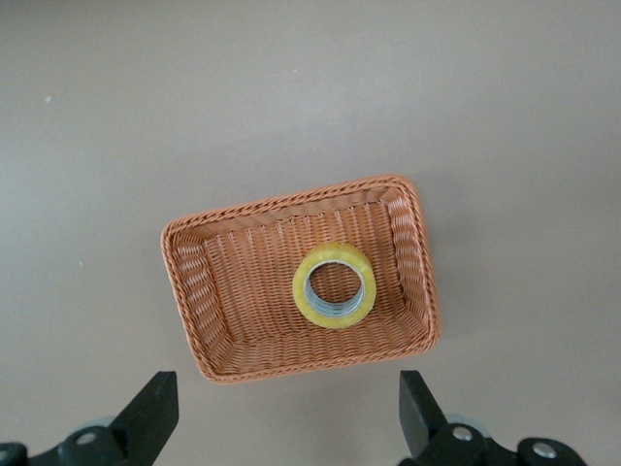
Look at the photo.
> Provide the 3D position vector of the tape in the camera's frame, axes x right, y down, z forward, in cm.
[1.2, 10.4, 51.8]
